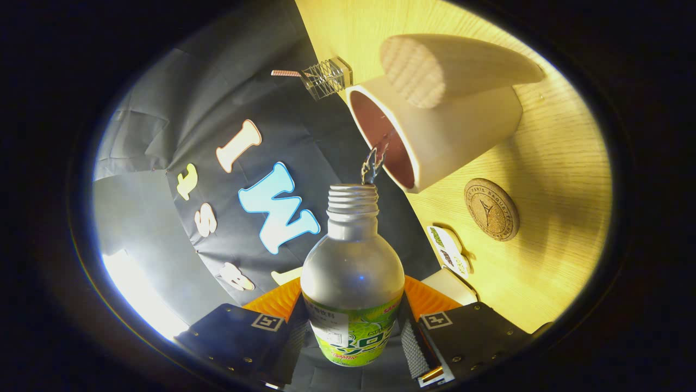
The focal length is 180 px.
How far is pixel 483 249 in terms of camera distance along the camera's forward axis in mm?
209

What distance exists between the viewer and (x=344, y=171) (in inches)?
23.90

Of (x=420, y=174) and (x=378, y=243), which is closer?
(x=420, y=174)

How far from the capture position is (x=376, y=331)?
88 millimetres

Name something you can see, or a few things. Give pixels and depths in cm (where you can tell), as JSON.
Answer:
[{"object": "white cup", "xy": [435, 136], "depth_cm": 5.9}, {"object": "wooden table", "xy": [554, 179]}, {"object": "small clear ribbed box", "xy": [326, 79]}, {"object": "round cork coaster", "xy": [491, 209], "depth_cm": 14.9}, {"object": "white block", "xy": [451, 286], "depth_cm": 34.1}, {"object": "clear plastic bottle", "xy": [352, 272]}]

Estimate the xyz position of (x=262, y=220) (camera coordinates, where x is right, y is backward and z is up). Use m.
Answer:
(-0.370, -0.664, -0.081)

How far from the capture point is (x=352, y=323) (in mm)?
82

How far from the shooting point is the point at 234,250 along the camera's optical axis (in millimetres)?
711

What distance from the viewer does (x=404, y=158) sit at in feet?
0.359

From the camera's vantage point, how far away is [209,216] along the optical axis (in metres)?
0.712

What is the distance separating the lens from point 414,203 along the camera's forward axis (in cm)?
43.7

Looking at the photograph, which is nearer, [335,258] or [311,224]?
[335,258]

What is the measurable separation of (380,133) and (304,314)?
155 millimetres

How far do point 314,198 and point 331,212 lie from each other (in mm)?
547

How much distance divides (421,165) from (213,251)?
111.0 centimetres

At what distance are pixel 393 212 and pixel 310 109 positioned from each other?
55.3 cm

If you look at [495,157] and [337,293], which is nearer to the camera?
[337,293]

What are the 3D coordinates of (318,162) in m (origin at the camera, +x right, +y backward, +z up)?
(-0.122, -0.612, 0.165)
